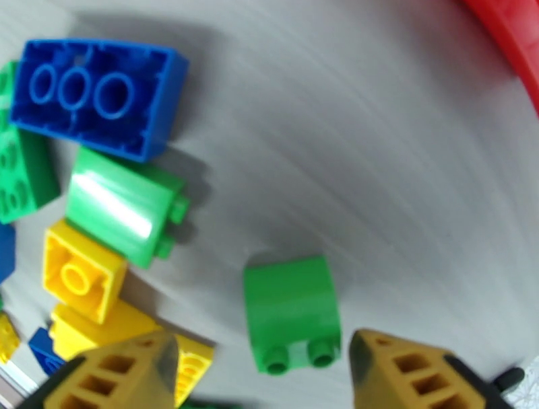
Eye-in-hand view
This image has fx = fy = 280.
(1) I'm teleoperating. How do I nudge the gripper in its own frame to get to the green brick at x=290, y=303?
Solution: 0.5 centimeters to the right, 1.5 centimeters up, 0.8 centimeters forward
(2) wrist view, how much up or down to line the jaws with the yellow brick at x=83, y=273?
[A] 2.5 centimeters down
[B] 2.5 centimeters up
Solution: [B] 2.5 centimeters up
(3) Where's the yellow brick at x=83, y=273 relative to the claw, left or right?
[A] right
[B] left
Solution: [B] left
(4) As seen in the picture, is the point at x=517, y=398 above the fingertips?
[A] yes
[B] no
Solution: [B] no
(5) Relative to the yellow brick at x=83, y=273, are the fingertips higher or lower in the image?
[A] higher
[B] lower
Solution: [B] lower
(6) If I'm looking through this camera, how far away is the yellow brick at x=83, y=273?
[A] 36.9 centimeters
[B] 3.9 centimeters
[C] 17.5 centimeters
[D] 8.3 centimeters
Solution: [D] 8.3 centimeters
